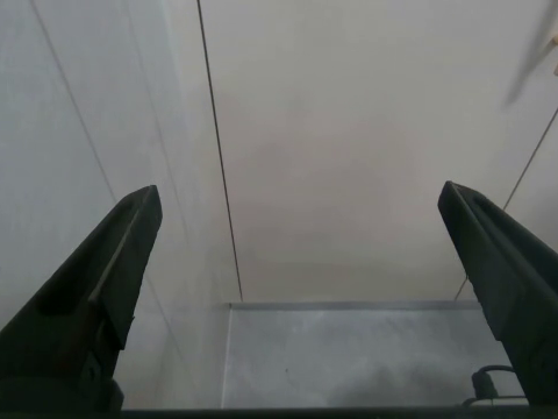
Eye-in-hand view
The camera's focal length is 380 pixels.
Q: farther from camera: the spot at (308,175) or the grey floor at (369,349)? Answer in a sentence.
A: It would be the grey floor at (369,349).
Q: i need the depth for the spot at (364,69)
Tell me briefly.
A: Around 16.1 inches.
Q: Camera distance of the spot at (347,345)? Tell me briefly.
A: Somewhere near 30.8 inches.
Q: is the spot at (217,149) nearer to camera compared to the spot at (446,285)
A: yes
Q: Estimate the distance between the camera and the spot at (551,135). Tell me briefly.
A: 18.0 inches or so.
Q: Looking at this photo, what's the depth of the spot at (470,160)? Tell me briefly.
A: Approximately 19.4 inches.
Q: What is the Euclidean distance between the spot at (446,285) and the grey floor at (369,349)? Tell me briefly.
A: Looks like 8.3 inches.
